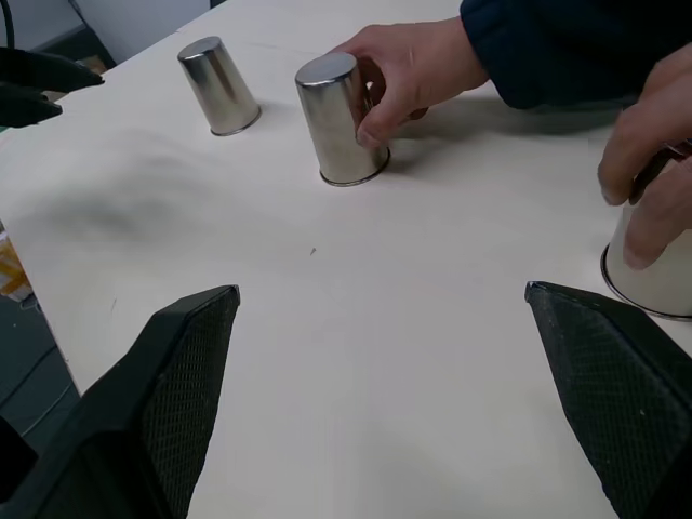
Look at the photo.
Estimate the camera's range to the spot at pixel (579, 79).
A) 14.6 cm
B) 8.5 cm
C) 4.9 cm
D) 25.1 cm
D
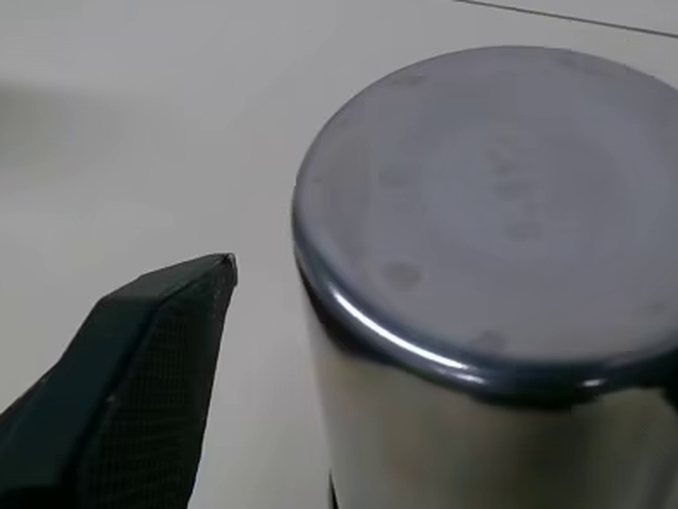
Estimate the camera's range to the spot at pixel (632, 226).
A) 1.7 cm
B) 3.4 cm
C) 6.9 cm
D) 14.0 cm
C
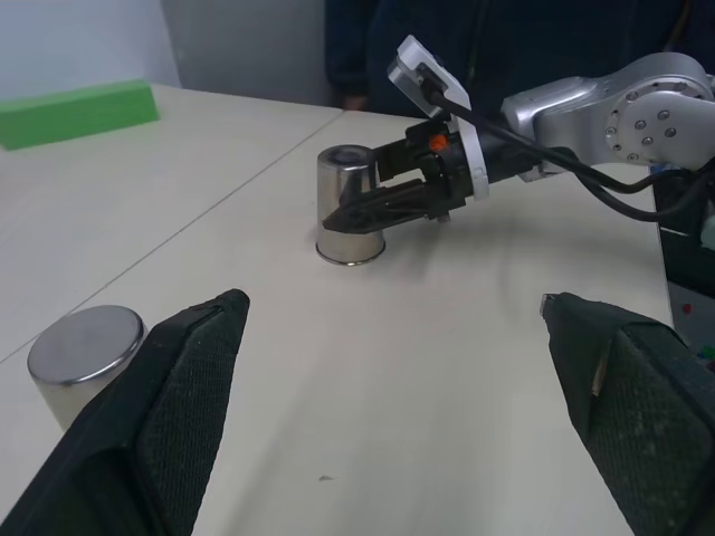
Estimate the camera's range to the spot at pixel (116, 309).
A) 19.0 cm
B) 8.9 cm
A
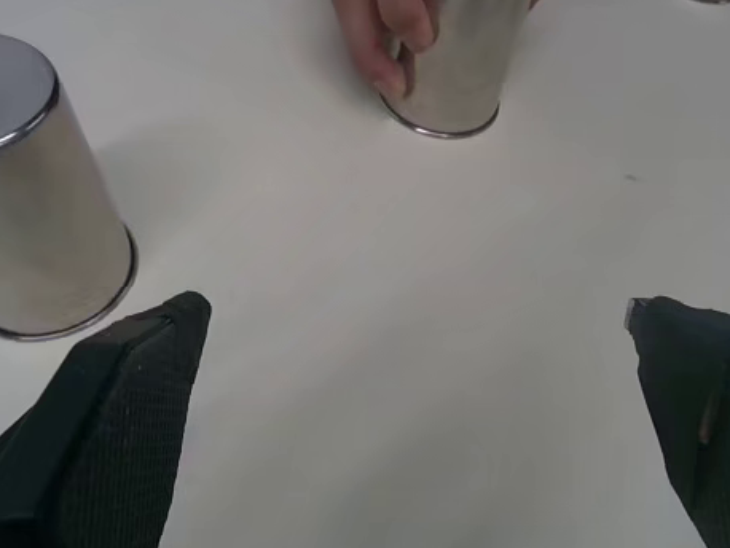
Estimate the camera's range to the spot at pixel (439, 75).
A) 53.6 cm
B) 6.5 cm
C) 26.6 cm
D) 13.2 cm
C
